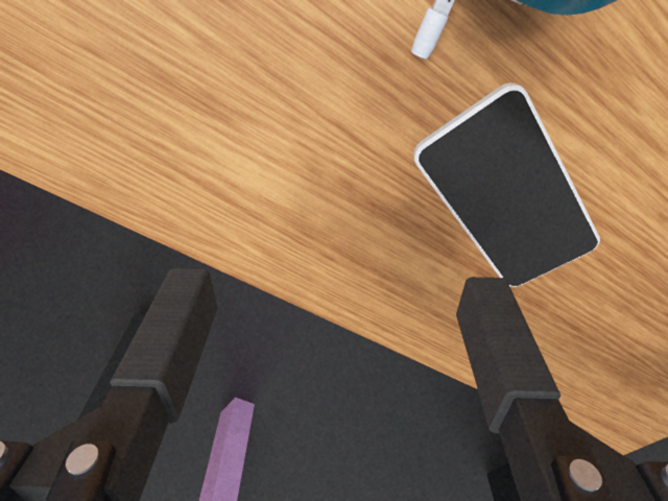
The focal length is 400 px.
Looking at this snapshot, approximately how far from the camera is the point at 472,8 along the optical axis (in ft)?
0.674

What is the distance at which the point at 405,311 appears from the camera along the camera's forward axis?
1.124 ft

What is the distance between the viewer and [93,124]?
0.245 m

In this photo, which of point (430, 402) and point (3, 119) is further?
point (430, 402)

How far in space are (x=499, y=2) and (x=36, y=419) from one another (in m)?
2.791

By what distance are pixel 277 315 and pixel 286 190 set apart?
1.429 m

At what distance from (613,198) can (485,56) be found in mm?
139

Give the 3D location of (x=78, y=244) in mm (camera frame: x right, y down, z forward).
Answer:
(-911, -21, 1436)

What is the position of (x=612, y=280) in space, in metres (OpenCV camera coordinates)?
(0.220, 0.024, 0.318)

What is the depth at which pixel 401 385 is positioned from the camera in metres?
1.947

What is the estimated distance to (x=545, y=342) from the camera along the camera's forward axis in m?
0.366

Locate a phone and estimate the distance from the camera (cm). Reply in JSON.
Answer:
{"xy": [508, 186], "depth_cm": 25.9}

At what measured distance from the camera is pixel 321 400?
2031 mm

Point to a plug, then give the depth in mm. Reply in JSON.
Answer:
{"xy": [431, 28], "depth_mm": 201}

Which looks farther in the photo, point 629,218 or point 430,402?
point 430,402

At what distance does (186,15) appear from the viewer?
208 mm

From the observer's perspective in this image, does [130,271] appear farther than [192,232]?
Yes

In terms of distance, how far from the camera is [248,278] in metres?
0.321

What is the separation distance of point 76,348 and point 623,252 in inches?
81.45
